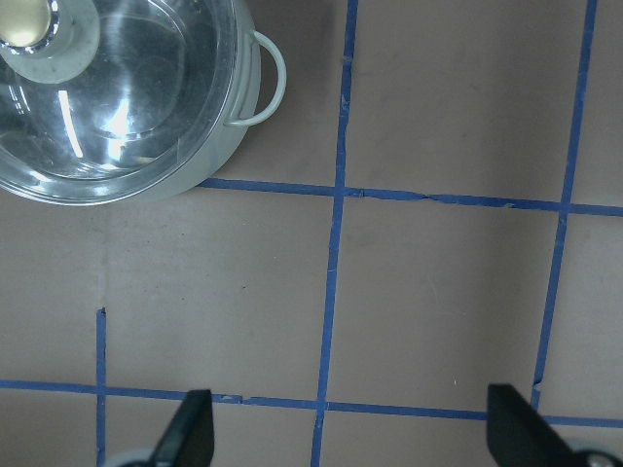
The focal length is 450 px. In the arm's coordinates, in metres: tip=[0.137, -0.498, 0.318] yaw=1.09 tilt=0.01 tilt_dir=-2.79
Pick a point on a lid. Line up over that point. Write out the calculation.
Lid: pixel (115, 97)
Going straight down, the gripper lands at: (329, 262)
Offset right in the image: about -0.168 m
Offset up in the image: about 0.151 m
Image right, in the arm's axes = (cos(yaw), sin(yaw)) = (cos(1.09), sin(1.09)) = (0.462, 0.887)
Image up, in the arm's axes = (-sin(yaw), cos(yaw)) = (-0.887, 0.462)
Move = offset right * image right + offset up * image up = -0.168 * (0.462, 0.887) + 0.151 * (-0.887, 0.462) = (-0.212, -0.079) m
Target = tip + move = (0.137, -0.498) + (-0.212, -0.079) = (-0.075, -0.577) m
Distance to move = sqrt((-0.212)^2 + (-0.079)^2) = 0.226 m
Lined up to begin with (within 0.02 m)? 0.226 >= 0.02, so no
